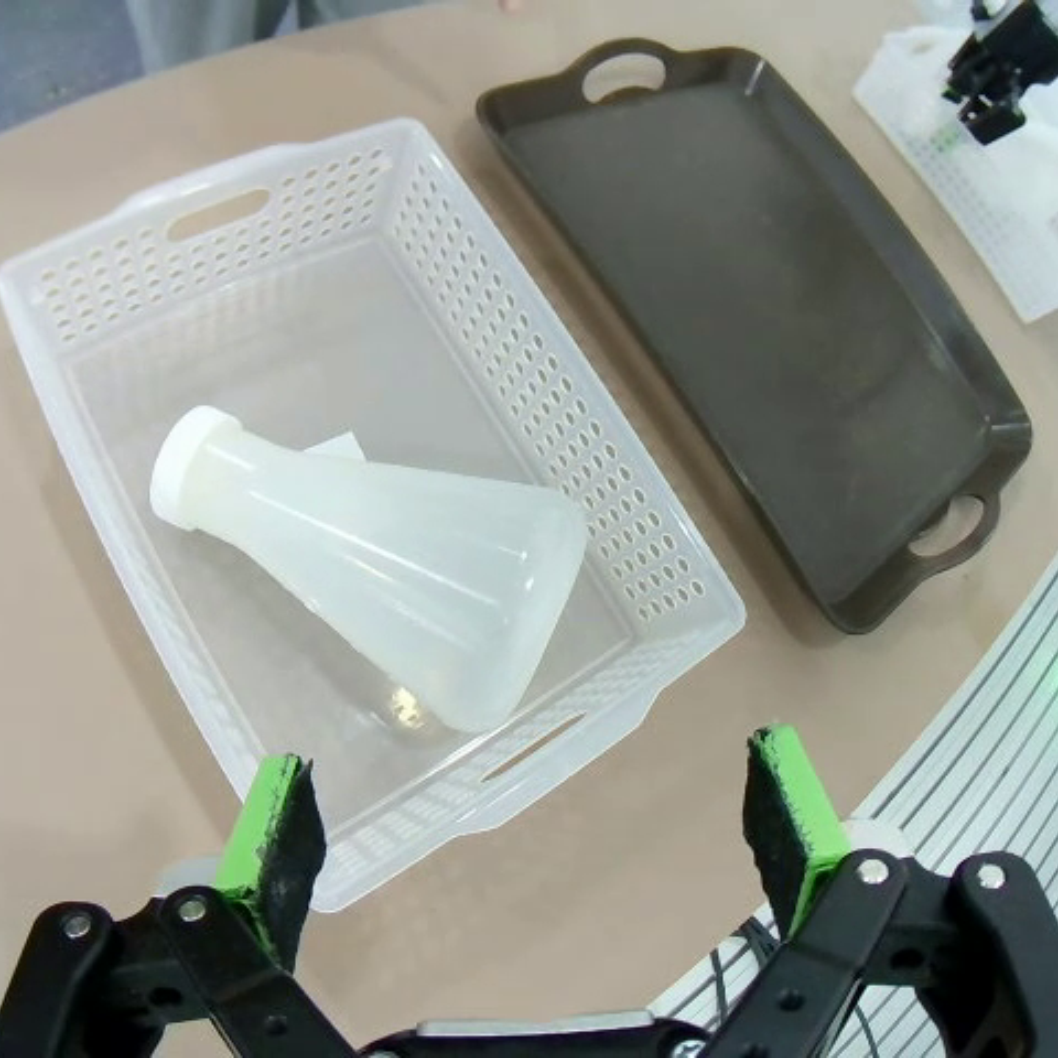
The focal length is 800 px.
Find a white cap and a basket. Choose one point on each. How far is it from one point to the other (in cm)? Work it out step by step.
White cap: at (197, 428), depth ≈ 30.5 cm
Basket: at (362, 307), depth ≈ 39.9 cm
Gap across the image ≈ 9.1 cm
Depth gap = 39.9 - 30.5 = 9.4 cm
Straight-line distance = √(gap across the image² + depth gap²) = √(9.1² + 9.4²) = 13.1 cm
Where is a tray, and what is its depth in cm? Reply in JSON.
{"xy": [803, 329], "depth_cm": 48.6}
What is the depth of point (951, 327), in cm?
52.3
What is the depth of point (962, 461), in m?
0.50
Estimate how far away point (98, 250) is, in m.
0.30
